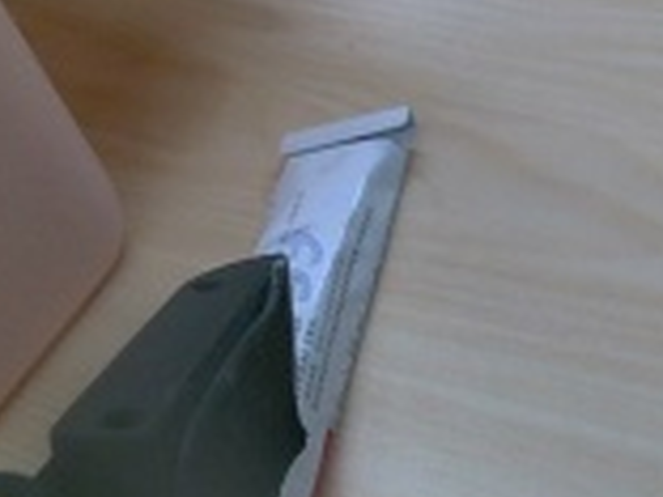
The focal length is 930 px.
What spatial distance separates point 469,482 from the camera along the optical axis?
171 mm

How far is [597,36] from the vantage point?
23.5 cm

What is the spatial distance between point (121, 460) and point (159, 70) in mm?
213

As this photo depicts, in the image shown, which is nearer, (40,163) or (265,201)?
(40,163)

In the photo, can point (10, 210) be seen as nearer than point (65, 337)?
Yes

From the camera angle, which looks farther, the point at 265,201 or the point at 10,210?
the point at 265,201

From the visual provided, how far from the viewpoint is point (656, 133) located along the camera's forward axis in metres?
0.210

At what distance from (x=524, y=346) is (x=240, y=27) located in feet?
0.454

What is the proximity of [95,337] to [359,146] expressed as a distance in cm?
7.4

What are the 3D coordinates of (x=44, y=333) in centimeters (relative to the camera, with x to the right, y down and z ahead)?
(-6.1, 1.9, 21.5)

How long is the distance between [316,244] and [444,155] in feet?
0.142

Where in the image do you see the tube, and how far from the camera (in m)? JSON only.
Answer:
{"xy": [333, 261], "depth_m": 0.197}

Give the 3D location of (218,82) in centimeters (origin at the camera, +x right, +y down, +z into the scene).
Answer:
(-2.9, -4.5, 26.2)

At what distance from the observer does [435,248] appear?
8.17 inches

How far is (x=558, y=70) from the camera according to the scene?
0.761 ft

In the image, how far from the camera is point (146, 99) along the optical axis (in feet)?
0.870

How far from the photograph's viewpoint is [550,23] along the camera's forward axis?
0.797ft

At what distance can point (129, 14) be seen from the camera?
291mm
